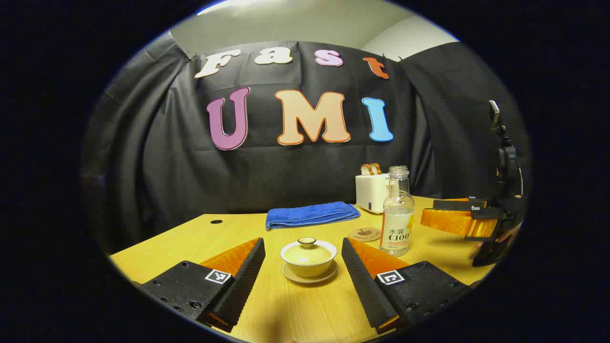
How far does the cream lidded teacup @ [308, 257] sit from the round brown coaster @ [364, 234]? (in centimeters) roughly 22.1 centimetres
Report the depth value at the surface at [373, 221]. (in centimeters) roughly 43.3 centimetres
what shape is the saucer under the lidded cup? The saucer is round.
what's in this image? A fisheye view from a gripper over a wooden table holding a lidded cup on a saucer, a clear bottle, a blue towel and a toaster, with colorful letters on a black curtain behind.
